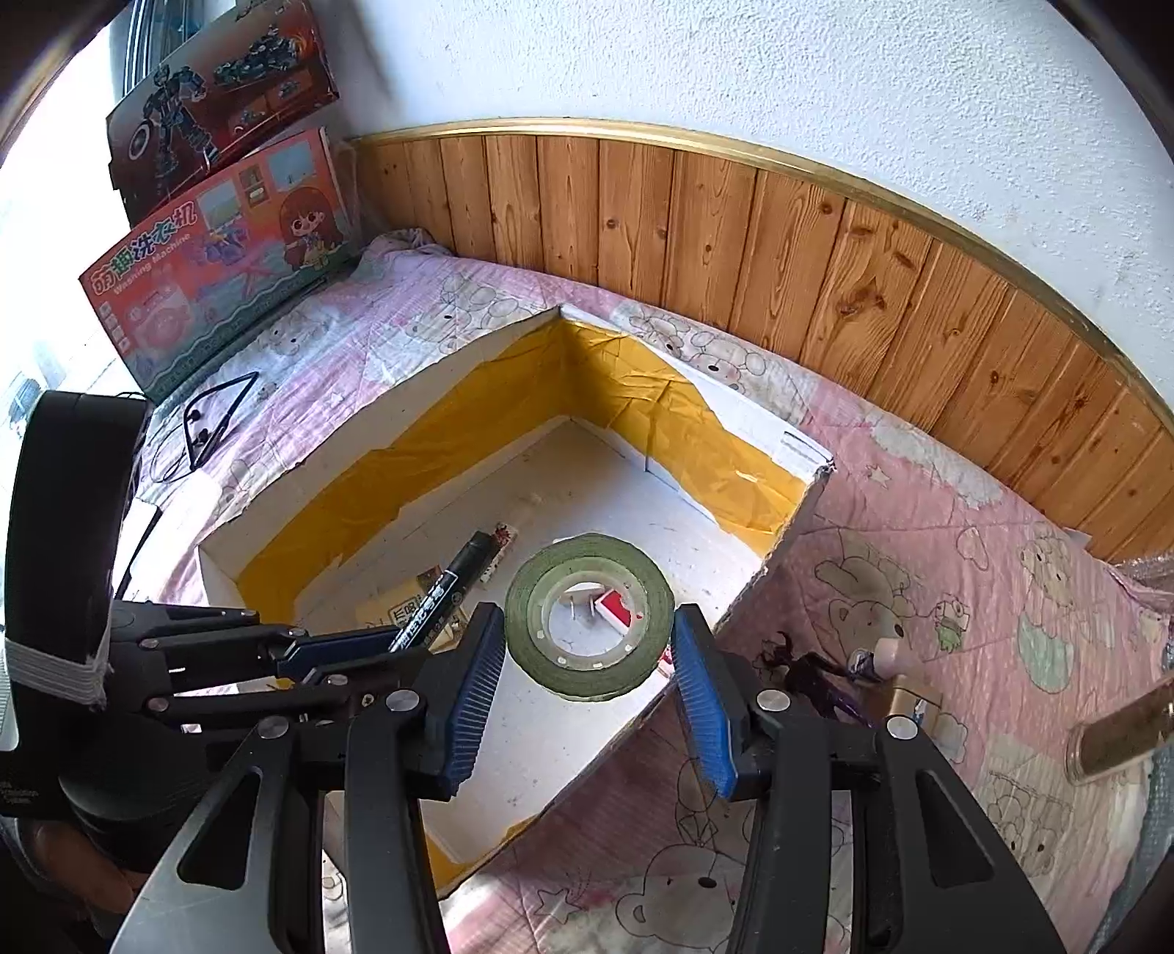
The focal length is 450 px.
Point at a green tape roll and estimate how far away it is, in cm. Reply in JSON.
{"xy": [593, 558], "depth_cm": 13.0}
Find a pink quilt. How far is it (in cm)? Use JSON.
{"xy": [658, 869], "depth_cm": 19.6}
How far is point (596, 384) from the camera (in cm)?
34.2
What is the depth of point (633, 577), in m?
0.12
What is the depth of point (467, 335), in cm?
49.4
